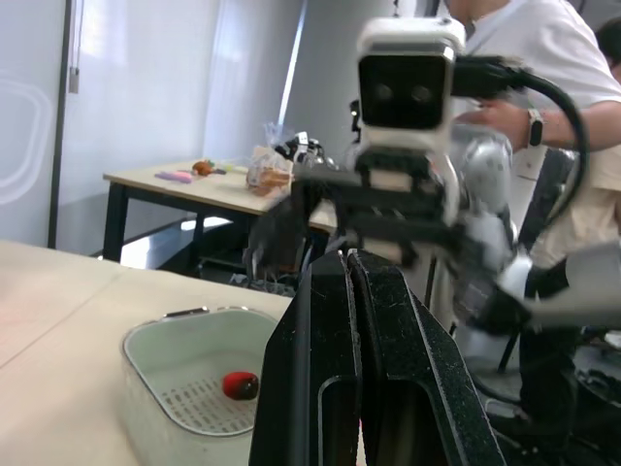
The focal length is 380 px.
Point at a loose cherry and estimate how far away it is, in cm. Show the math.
Pixel: (240, 386)
Edges: (240, 372), (240, 400)
Apparent size = 400 - 372 = 28 px
Real size ≈ 2.6 cm
Distance from the camera = focal length · real size / apparent size = 380 · 2.6 / 28 = 35.3 cm
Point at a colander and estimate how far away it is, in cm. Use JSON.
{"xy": [194, 392], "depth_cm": 34.8}
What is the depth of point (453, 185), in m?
0.190
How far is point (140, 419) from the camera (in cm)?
28.1
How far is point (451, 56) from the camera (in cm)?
16.2
